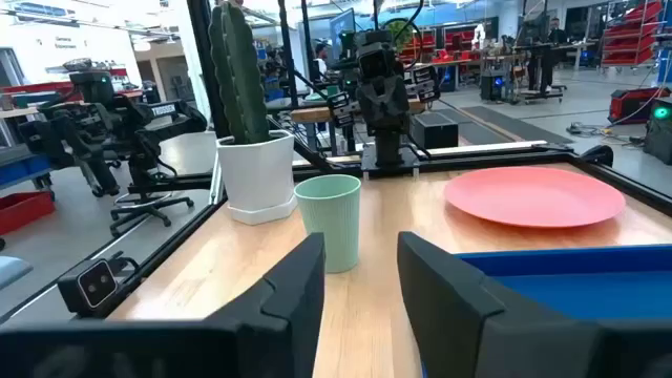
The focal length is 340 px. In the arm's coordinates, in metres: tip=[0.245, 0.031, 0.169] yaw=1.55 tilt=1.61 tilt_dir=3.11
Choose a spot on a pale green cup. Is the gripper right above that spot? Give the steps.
Pale green cup: at (337, 197)
Spot straight below the gripper: below the picture
Offset right in the picture: about -0.016 m
Offset up in the picture: about 0.255 m
Picture right, in the arm's axes = (cos(yaw), sin(yaw)) = (cos(1.55), sin(1.55)) = (0.021, 1.000)
Picture up, in the arm's axes = (-sin(yaw), cos(yaw)) = (-1.000, 0.021)
Move = offset right * picture right + offset up * picture up = -0.016 * (0.021, 1.000) + 0.255 * (-1.000, 0.021) = (-0.255, -0.011) m
New position = tip + move = (0.245, 0.031) + (-0.255, -0.011) = (-0.010, 0.020) m
Distance to move = sqrt((-0.255)^2 + (-0.011)^2) = 0.255 m
Lined up (within 0.02 m)? 0.255 >= 0.02, so no
